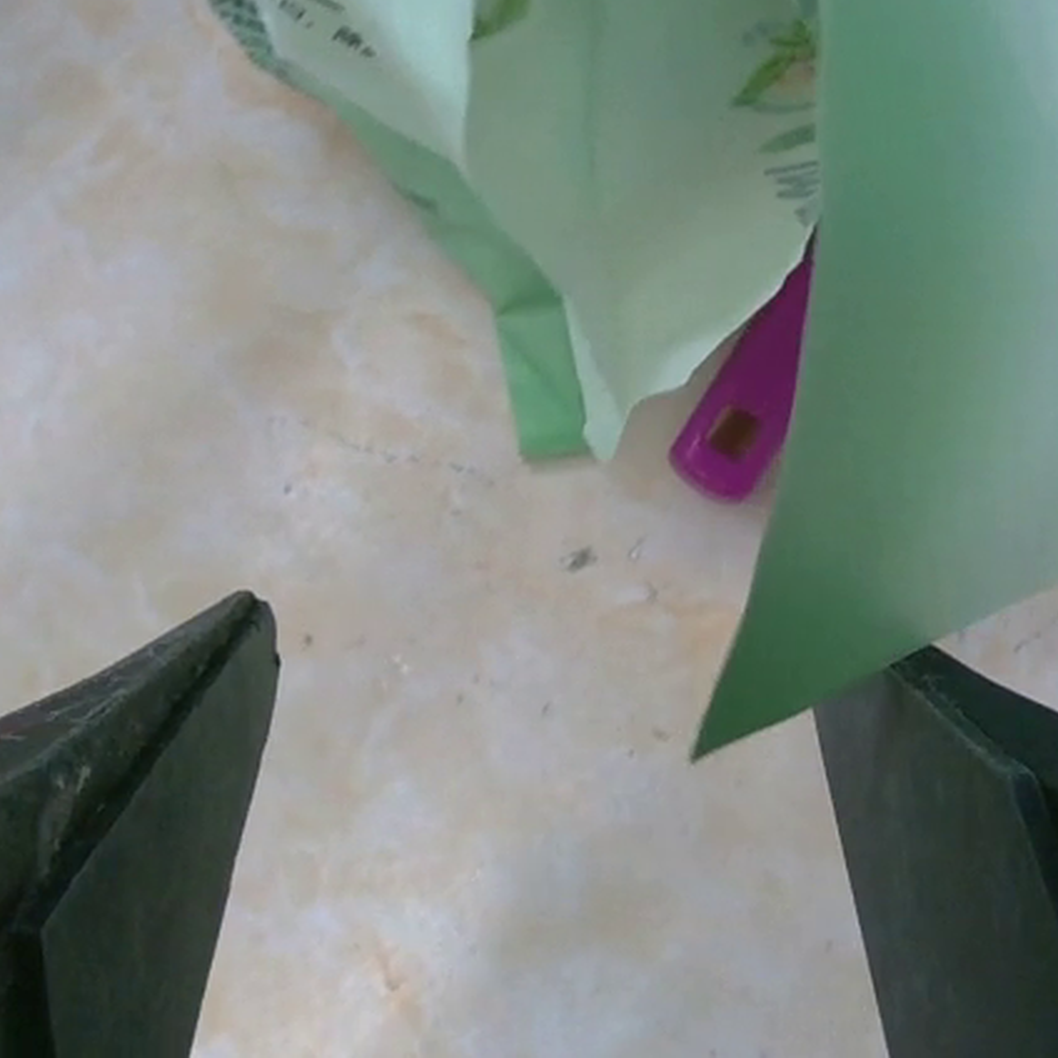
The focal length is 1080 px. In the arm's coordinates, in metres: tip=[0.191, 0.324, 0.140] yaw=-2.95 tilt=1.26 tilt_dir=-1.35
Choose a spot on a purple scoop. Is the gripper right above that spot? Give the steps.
Purple scoop: pixel (727, 445)
Spot straight below the gripper: (603, 745)
Gap right in the picture: about 0.033 m
Gap up in the picture: about 0.071 m
Picture right, in the arm's axes = (cos(yaw), sin(yaw)) = (cos(-2.95), sin(-2.95)) = (-0.982, -0.190)
Picture up, in the arm's axes = (-sin(yaw), cos(yaw)) = (0.190, -0.982)
Move = gap right * picture right + gap up * picture up = 0.033 * (-0.982, -0.190) + 0.071 * (0.190, -0.982) = (-0.019, -0.076) m
Goal = tip + move = (0.191, 0.324) + (-0.019, -0.076) = (0.172, 0.248) m
Length of the move = sqrt((-0.019)^2 + (-0.076)^2) = 0.078 m
Lined up (within 0.02 m)? 0.078 >= 0.02, so no
